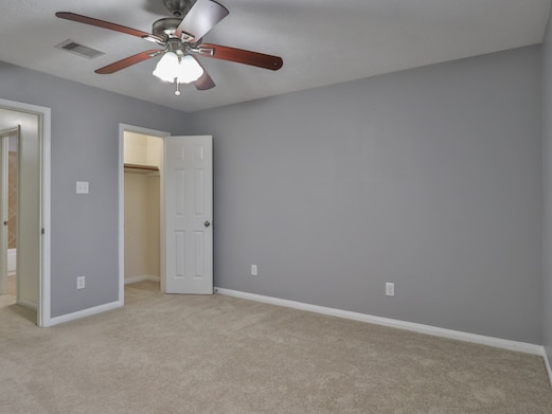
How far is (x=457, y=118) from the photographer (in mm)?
3088

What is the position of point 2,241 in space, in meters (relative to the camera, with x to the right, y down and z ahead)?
(-3.49, 0.44, 4.64)

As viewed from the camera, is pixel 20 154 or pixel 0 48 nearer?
pixel 0 48

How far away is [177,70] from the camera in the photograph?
7.40 feet

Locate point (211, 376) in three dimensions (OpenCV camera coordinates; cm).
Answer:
(-43, 112, 244)

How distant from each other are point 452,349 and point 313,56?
260cm

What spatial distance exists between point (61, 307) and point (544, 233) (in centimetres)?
416

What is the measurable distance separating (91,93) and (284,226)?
2.45 meters

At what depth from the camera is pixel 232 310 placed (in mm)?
3874

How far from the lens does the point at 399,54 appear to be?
300 centimetres

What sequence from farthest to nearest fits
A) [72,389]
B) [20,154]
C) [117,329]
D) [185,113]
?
[185,113], [20,154], [117,329], [72,389]

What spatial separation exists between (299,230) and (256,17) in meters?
2.23

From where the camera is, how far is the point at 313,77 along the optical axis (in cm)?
355

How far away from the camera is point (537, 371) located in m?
2.54

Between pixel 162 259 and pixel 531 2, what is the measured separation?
14.2 feet

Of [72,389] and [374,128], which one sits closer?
[72,389]

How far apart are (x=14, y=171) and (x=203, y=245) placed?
4.27 m

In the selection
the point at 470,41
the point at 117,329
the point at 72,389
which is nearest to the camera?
the point at 72,389

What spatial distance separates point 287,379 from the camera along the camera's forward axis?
241 centimetres

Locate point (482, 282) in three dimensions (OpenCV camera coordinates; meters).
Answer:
(1.67, 0.61, 3.01)

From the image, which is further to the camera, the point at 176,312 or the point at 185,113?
the point at 185,113

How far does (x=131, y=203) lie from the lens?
17.3 feet

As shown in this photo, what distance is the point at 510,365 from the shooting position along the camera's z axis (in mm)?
2617
